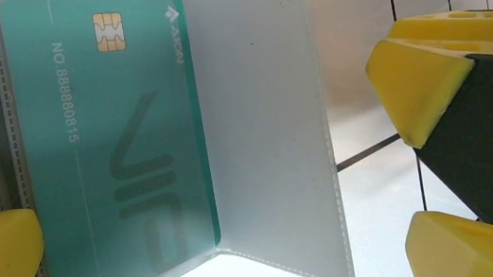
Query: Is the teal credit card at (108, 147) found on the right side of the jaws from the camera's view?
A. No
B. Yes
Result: A
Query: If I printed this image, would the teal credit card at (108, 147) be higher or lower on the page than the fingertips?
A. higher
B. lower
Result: A
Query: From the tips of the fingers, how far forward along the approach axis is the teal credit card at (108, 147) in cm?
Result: 2.2 cm.
